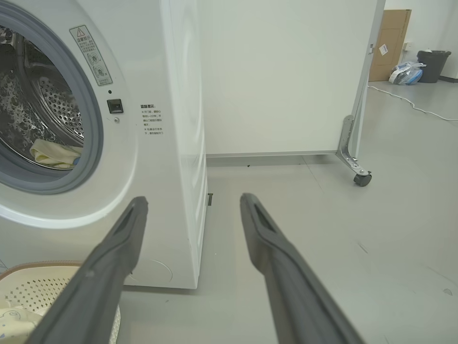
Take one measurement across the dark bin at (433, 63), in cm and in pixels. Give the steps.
Physical size ≈ 25.3 cm
Edges: (433, 50), (433, 82)
Size in pixels = 82 − 50 = 32 px
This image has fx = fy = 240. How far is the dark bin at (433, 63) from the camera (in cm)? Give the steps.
Depth = focal length × physical size ÷ size in pixels = 240 × 25.3 ÷ 32 = 189.8 cm
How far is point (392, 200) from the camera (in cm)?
83.4
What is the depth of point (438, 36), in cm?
179.7
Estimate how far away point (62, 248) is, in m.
0.543
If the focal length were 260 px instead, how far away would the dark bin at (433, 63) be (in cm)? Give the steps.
Depth = focal length × physical size ÷ size in pixels = 260 × 25.3 ÷ 32 = 205.6 cm
